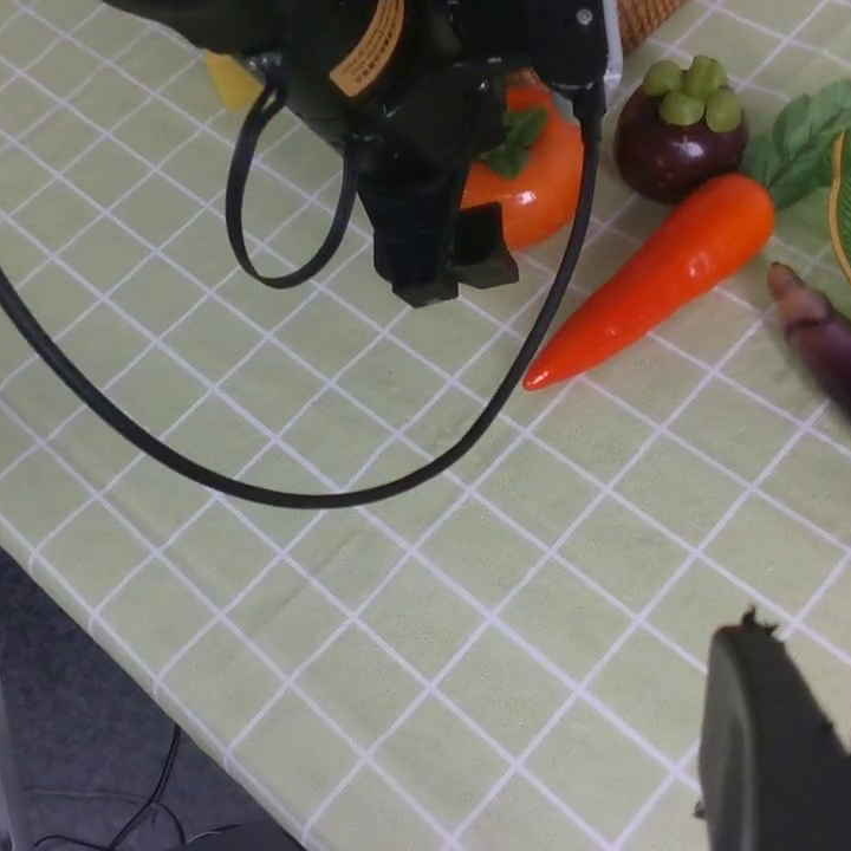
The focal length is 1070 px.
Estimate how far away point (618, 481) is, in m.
0.487
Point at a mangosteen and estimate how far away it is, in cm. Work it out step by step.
Location: (673, 147)
Opposite edges: (646, 72), (703, 183)
Size in the image = sqrt((703 - 646)**2 + (183 - 72)**2) = 125 px
True size ~ 6.0 cm
Depth = focal length * true size / size in the image = 1070 * 6.0 / 125 = 51.4 cm
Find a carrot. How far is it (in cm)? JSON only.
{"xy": [649, 278], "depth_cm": 49.8}
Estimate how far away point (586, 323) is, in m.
0.500
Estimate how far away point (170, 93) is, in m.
0.669
